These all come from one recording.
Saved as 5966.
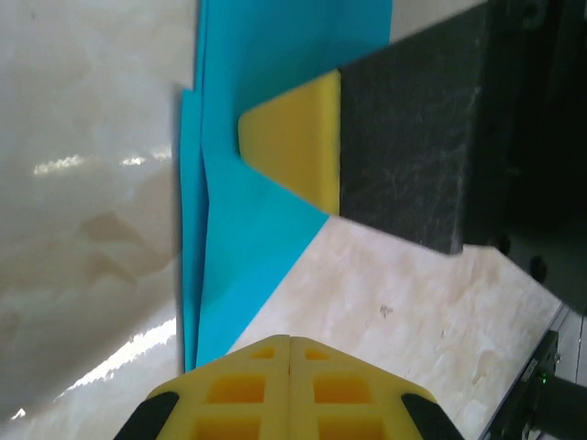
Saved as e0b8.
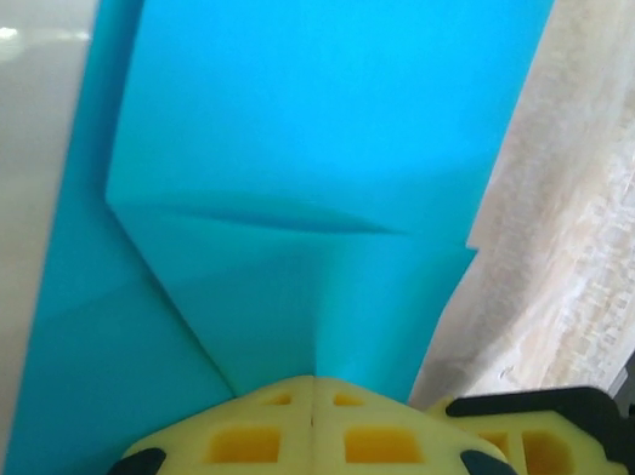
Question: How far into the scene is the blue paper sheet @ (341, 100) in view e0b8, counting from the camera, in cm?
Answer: 7.5 cm

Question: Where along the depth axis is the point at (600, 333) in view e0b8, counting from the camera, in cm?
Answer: 33.6 cm

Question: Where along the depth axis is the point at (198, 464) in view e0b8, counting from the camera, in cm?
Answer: 6.2 cm

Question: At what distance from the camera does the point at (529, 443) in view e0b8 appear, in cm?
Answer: 9.7 cm

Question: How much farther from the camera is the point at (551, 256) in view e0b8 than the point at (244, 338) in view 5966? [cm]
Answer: 5.9 cm

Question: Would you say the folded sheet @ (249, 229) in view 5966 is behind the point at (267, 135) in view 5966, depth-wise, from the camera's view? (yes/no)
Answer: yes

